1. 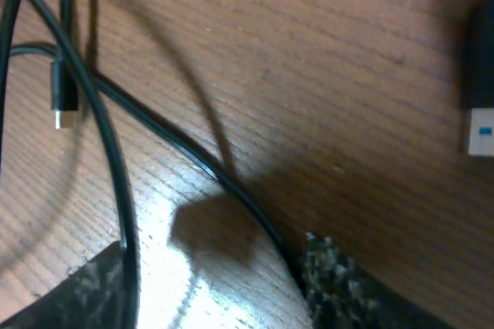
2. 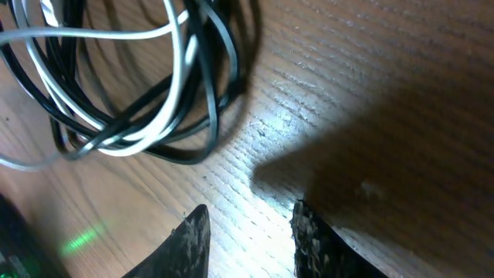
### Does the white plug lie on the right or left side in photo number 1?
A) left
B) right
B

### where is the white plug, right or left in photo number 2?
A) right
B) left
B

